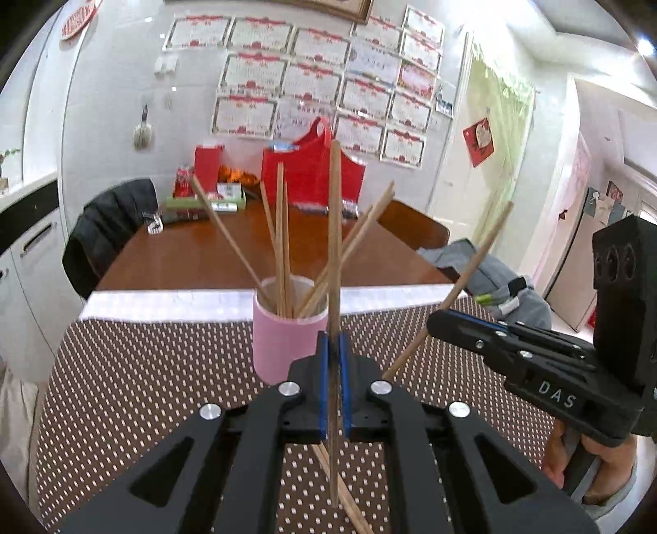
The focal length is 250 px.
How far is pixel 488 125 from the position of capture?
1474 millimetres

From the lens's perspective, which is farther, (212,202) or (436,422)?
(212,202)

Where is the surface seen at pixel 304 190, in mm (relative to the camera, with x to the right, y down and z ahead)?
(-115, -356, 1031)

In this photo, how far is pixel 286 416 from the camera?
6.1 centimetres

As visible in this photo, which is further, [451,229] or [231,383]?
[451,229]

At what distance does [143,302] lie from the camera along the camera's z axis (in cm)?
34.4

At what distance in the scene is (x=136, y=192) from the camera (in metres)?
0.653

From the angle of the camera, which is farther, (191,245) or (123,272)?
(191,245)

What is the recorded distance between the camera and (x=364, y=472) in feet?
0.674

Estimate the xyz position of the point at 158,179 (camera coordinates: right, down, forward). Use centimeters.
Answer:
(-82.0, -44.9, 92.8)

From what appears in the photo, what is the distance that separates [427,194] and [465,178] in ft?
1.429

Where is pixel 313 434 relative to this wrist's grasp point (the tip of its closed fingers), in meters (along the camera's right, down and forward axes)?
(-0.004, 0.008, -0.073)

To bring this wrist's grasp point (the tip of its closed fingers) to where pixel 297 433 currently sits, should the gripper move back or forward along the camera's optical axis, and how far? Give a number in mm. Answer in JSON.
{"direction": "back", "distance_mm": 72}

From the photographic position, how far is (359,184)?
109.7 centimetres

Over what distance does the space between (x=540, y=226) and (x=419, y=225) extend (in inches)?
65.04

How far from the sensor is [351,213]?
1.036 m

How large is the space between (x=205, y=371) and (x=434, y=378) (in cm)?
33.1

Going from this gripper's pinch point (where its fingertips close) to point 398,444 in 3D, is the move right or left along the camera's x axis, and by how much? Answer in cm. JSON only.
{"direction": "right", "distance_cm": 1.7}

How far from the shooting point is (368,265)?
65.1 centimetres

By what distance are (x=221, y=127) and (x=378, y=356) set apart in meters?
1.144

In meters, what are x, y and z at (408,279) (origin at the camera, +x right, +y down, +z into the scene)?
(0.198, 0.014, 0.624)

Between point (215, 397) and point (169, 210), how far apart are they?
743 millimetres

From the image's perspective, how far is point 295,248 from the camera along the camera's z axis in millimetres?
654

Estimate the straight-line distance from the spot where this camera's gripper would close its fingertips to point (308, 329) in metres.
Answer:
0.128

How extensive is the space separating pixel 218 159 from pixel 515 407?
1220mm

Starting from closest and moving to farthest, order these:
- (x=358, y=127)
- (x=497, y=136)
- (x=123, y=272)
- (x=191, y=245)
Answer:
(x=123, y=272), (x=191, y=245), (x=358, y=127), (x=497, y=136)

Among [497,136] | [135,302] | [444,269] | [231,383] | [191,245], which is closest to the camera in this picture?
[231,383]
